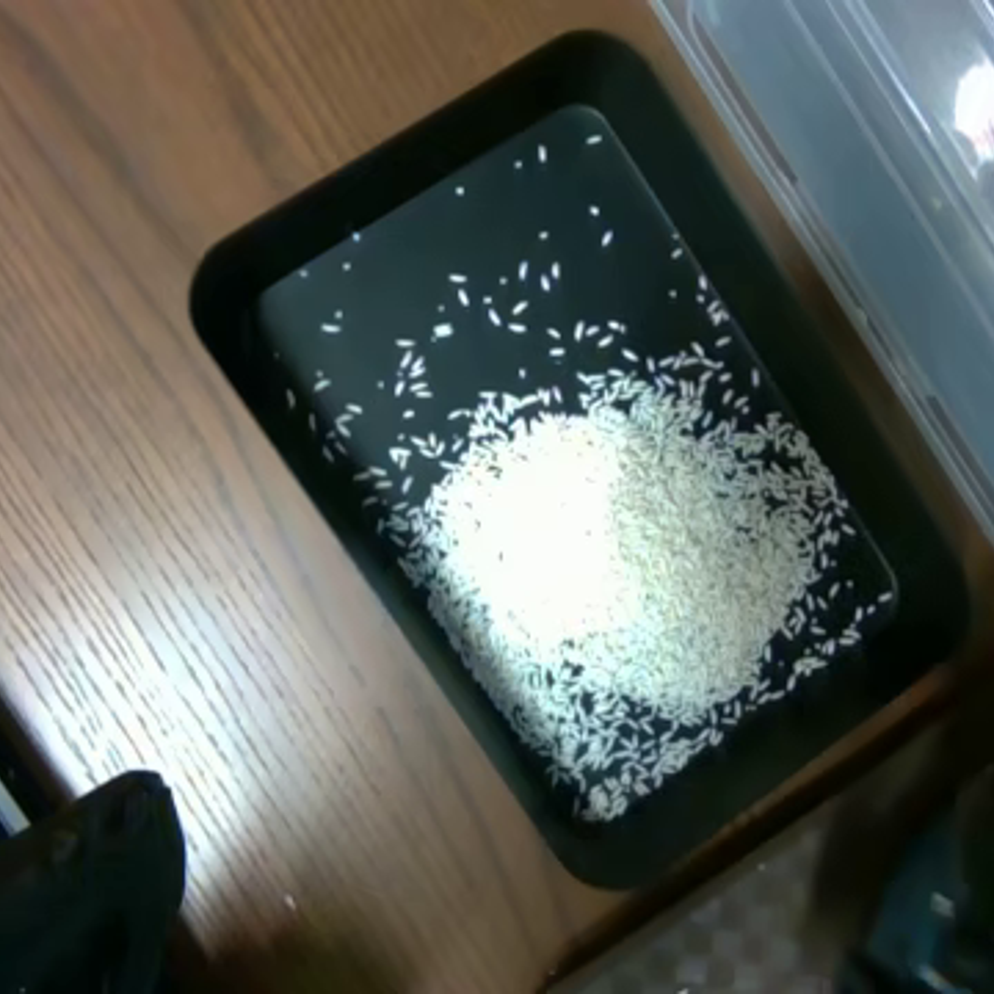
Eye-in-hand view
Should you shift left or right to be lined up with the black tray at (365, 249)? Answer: left
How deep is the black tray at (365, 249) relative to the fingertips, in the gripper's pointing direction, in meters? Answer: 0.277 m
